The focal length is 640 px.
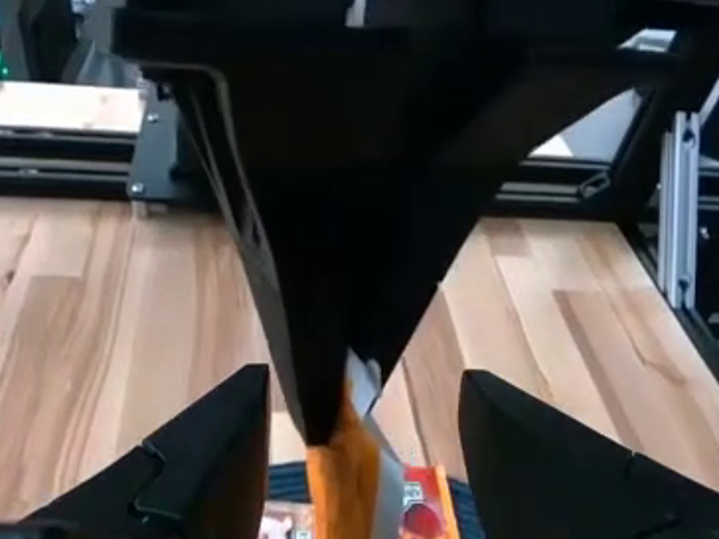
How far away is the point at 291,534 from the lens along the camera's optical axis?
324mm

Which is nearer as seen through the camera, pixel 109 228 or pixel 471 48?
pixel 471 48

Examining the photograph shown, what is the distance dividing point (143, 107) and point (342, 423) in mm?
563

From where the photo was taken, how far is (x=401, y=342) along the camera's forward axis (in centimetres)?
10.9

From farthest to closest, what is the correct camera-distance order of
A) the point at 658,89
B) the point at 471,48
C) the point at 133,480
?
the point at 658,89
the point at 471,48
the point at 133,480

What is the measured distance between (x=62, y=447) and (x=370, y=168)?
0.321 metres

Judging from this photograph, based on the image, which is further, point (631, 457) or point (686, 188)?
point (686, 188)

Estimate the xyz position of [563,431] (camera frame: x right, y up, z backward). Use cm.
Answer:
(2.6, -2.0, -8.2)

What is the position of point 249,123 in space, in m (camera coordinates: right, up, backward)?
(-0.013, 0.018, -0.078)

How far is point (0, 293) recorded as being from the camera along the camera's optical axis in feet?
1.367

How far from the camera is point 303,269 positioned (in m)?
0.095

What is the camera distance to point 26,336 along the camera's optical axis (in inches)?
15.50

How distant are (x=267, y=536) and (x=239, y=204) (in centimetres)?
26.3

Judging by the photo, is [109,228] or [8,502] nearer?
[8,502]

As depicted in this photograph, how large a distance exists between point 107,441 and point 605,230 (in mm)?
441

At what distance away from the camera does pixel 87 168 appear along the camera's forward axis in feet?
1.658

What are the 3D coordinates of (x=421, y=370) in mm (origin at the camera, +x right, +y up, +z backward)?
(40, -67, -424)

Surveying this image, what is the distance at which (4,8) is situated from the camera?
1.463 meters

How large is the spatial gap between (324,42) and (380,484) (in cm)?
6.5

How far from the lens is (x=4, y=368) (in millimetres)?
374

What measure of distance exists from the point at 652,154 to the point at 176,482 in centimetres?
55.0

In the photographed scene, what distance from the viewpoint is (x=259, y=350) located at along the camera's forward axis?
1.363ft

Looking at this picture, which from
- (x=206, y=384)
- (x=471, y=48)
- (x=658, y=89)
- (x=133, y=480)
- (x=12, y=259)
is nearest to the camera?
(x=133, y=480)
